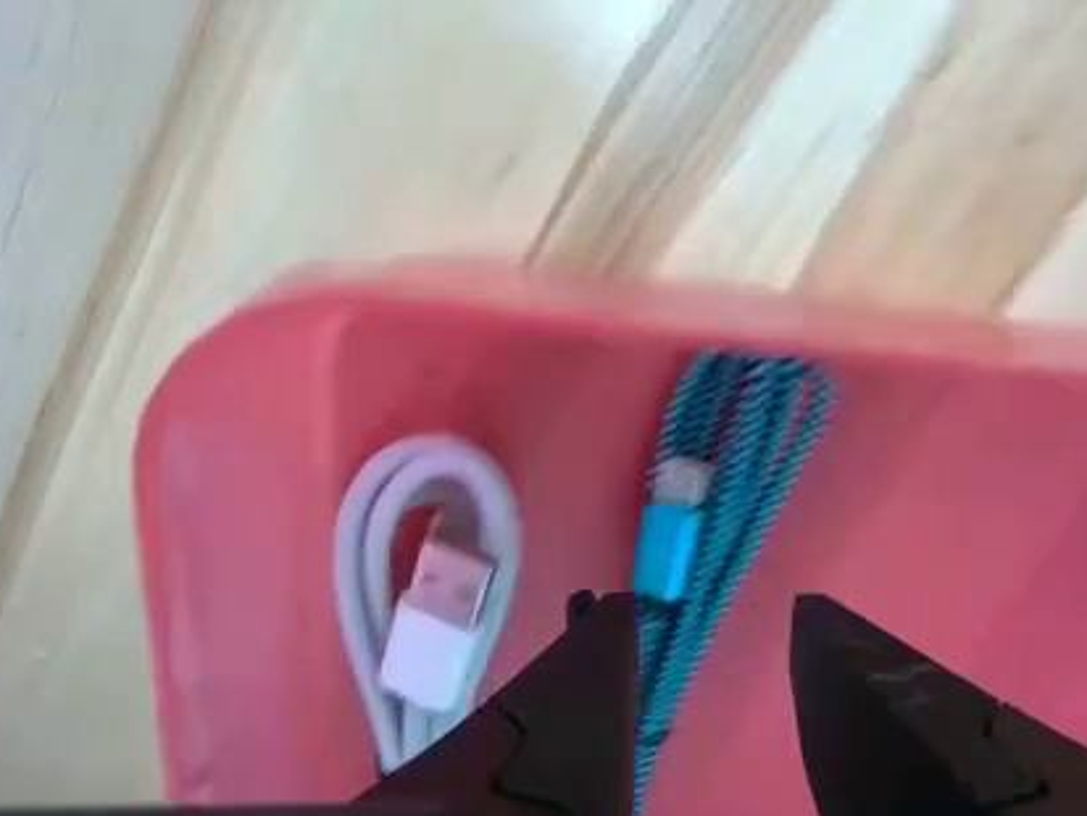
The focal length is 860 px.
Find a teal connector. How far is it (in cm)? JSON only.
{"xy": [667, 522], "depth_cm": 14.7}
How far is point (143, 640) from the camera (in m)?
0.151
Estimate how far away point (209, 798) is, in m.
0.165
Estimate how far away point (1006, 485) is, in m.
0.179
